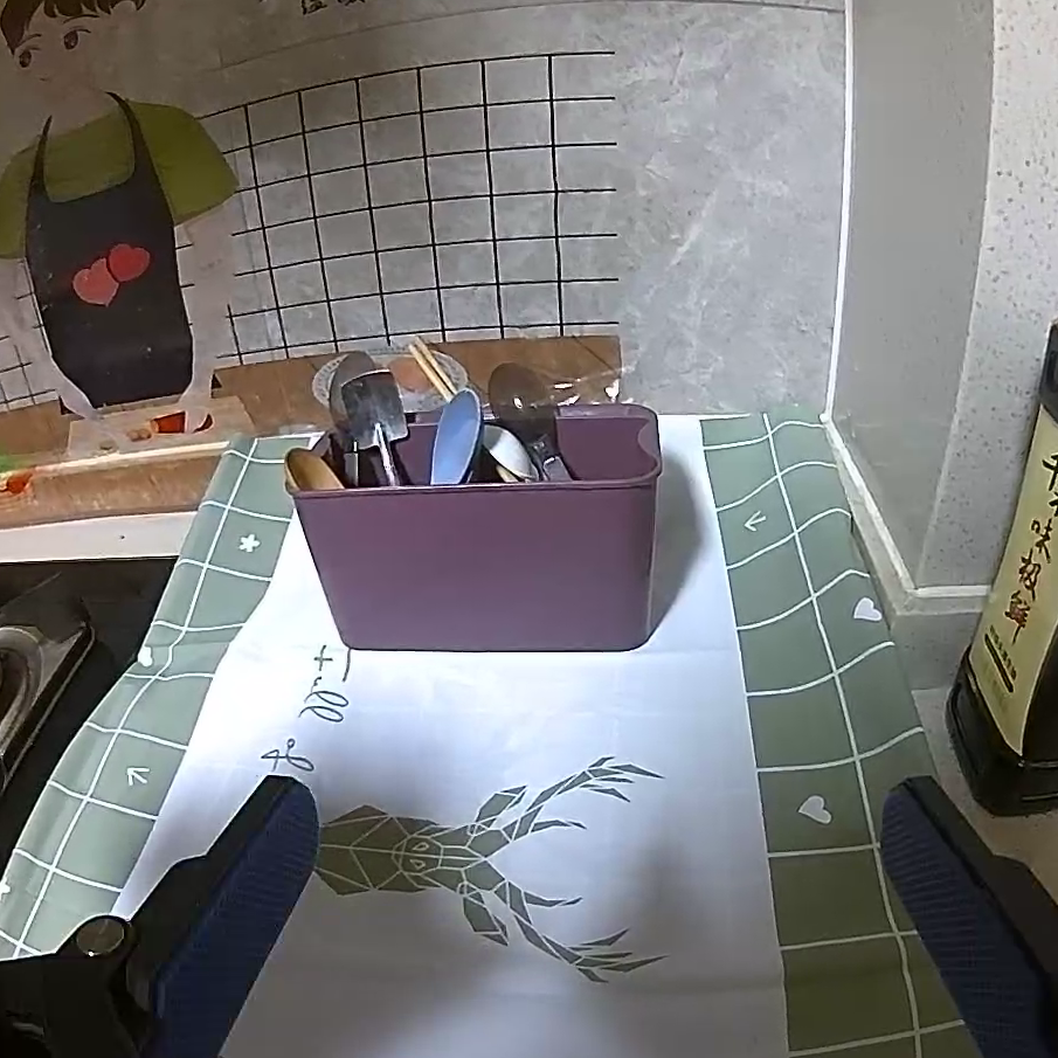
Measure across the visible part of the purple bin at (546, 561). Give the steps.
Physical span ≈ 17.9 cm
Edges: (302, 527), (655, 527)
Span in the image = 655 - 302 = 353 px
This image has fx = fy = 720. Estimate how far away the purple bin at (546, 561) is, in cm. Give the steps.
Distance = focal length × physical span / span in the image = 720 × 17.9 / 353 = 36.5 cm
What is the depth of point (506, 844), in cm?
29.7
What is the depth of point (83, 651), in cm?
38.9
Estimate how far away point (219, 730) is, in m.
0.348
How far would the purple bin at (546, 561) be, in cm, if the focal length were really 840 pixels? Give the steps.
Distance = focal length × physical span / span in the image = 840 × 17.9 / 353 = 42.6 cm
